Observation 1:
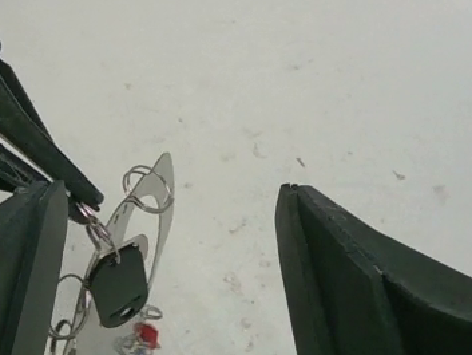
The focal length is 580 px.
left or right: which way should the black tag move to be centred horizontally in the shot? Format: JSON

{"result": "right"}

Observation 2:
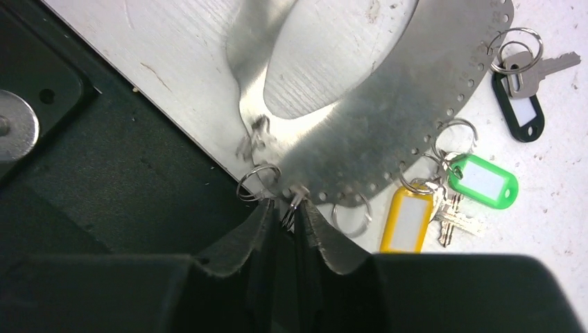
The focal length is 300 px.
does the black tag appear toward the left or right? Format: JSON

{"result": "right"}

